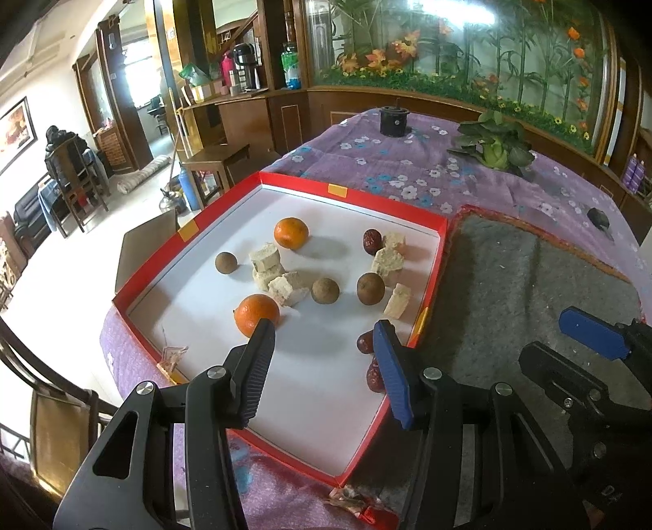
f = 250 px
In terms of distance from the camera, does the spot at (493, 389) exceed the dark wood sideboard located at (245, 110)?
no
Taking the red tray located at (436, 261) as the closer one, how much farther is the purple flowered tablecloth located at (367, 163)?
18.0 centimeters
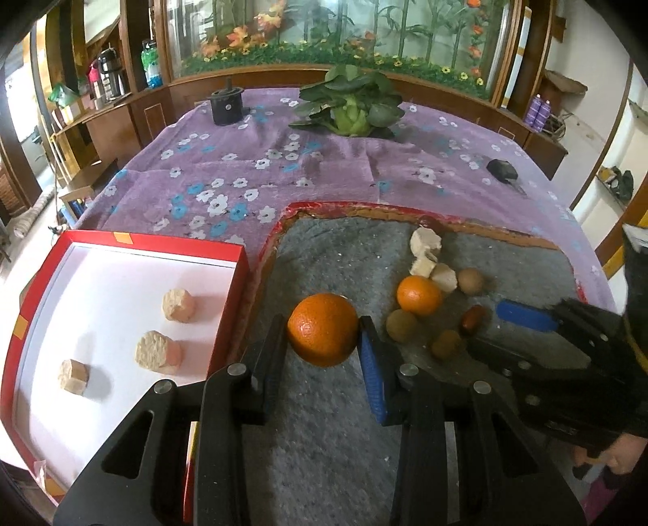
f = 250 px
In terms of distance from the camera, does the red date located at (473, 317) exceed the spot at (409, 215)?
no
Taking the purple flowered cloth located at (324, 162) as the closer one, how much farther is the black pot located at (227, 106)?
5.4 centimeters
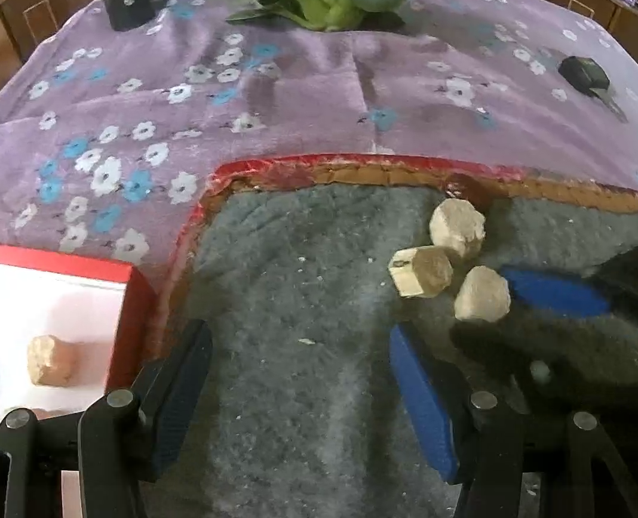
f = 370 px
In terms of distance from the camera, does the spot at (542, 215) exceed the beige chunk located at (51, 358)?
yes
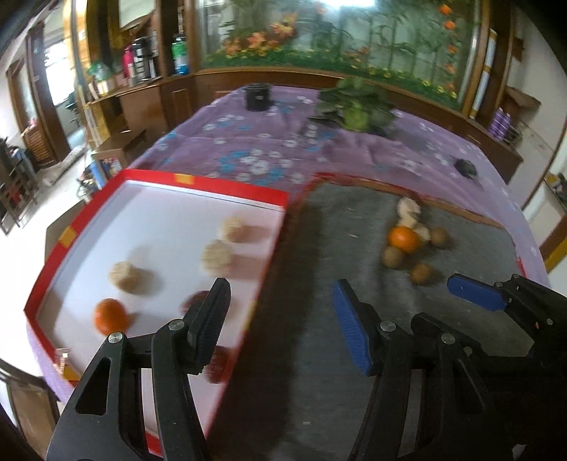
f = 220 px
In terms of distance from the camera, does the black container located at (258, 96) exceed the red-rimmed tray located at (226, 184)?
yes
